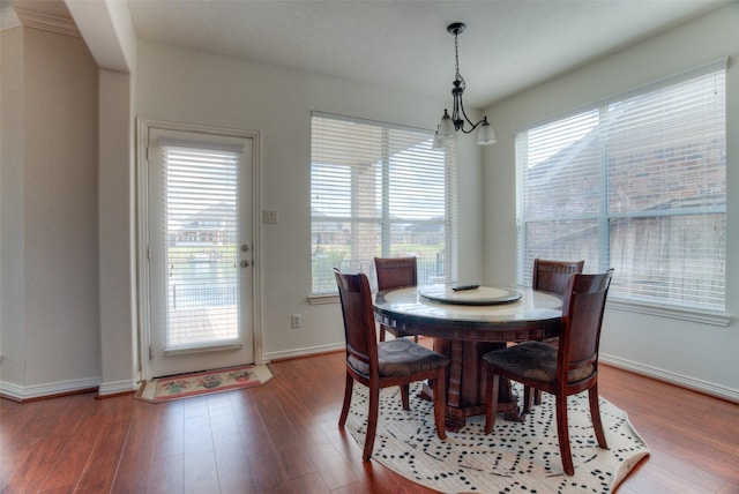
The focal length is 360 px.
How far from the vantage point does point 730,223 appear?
2371 mm

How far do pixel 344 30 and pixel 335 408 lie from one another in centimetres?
260

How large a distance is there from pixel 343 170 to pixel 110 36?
6.31 ft

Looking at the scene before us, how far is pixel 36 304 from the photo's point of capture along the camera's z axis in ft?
8.05

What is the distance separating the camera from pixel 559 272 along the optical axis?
8.60 feet

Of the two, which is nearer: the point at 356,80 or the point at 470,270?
the point at 356,80

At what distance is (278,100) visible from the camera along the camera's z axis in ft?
10.4

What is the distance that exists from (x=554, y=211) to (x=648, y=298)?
3.55 ft

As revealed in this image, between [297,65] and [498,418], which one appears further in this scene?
[297,65]

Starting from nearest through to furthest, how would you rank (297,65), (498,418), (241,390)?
1. (498,418)
2. (241,390)
3. (297,65)

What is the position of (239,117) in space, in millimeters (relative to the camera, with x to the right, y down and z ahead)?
(-1075, -1075, 3016)

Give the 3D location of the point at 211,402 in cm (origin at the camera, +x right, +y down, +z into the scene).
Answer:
(-103, 102, 239)

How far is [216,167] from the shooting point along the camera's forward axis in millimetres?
2939

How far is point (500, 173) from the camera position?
407 centimetres

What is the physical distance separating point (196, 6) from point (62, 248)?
1.86m

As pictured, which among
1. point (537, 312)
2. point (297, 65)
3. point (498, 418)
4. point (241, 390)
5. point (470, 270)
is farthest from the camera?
point (470, 270)

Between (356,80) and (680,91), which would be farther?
(356,80)

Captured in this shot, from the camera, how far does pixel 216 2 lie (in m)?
2.32

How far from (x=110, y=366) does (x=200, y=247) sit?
1.00 metres

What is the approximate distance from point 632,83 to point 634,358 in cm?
217

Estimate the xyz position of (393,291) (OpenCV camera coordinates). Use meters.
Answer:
(0.17, 0.31, 2.55)

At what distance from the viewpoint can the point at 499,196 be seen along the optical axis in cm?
409

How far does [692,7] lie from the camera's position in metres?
2.39
